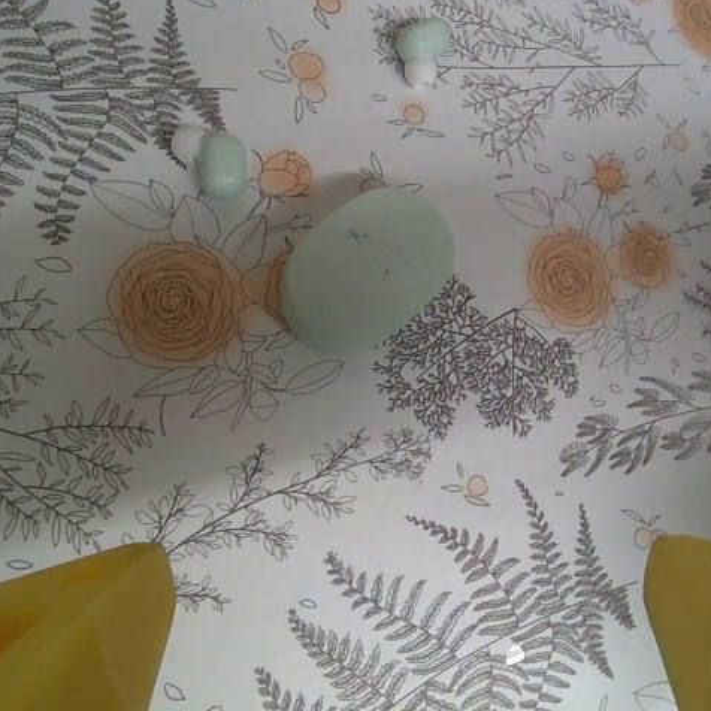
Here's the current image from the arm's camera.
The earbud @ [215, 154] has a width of 2 centimetres.
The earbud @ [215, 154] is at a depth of 18 centimetres.
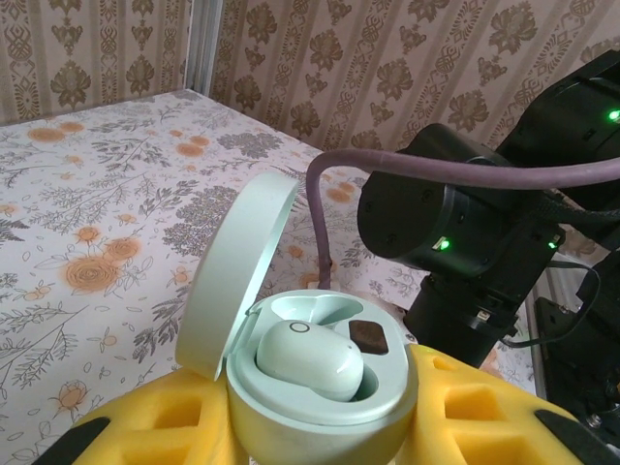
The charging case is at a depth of 6 centimetres.
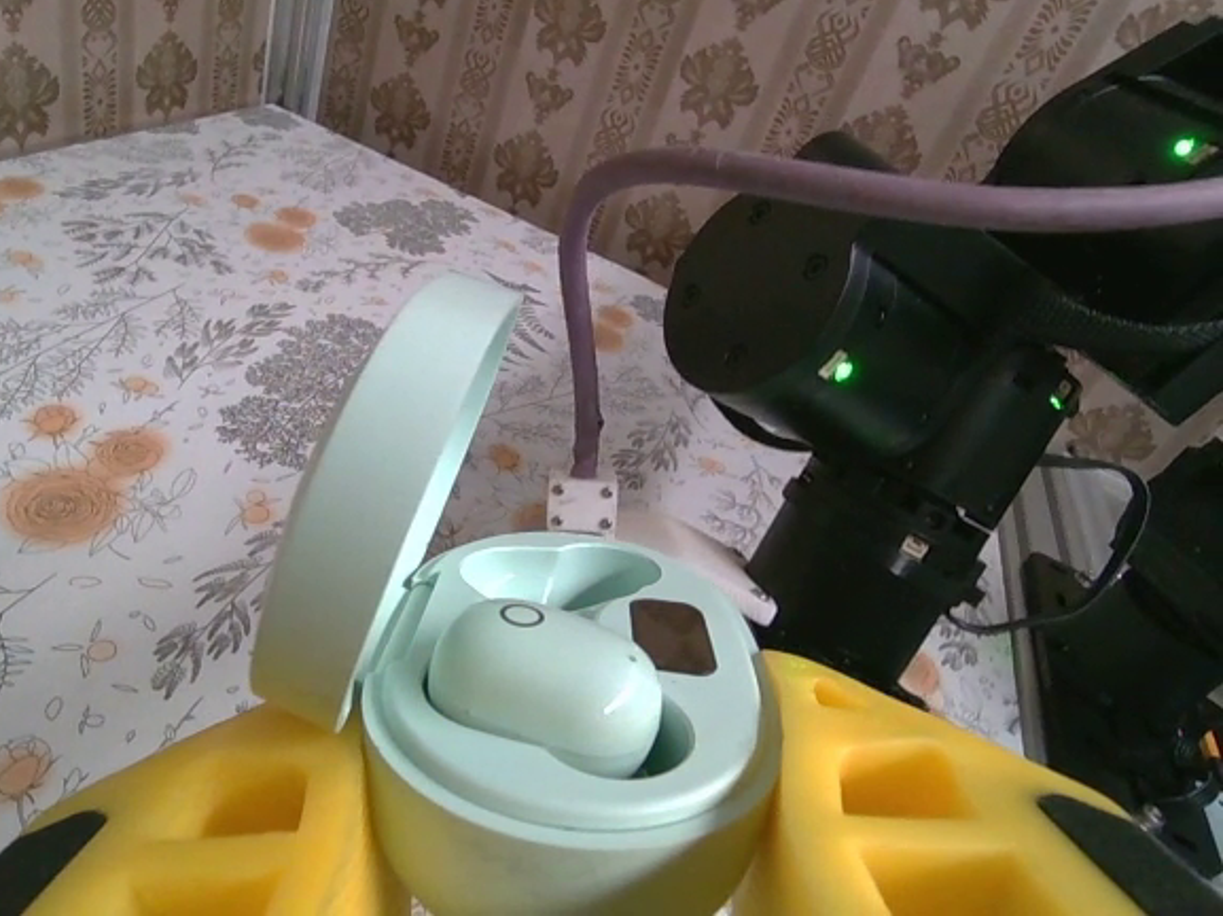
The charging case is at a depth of 6 centimetres.
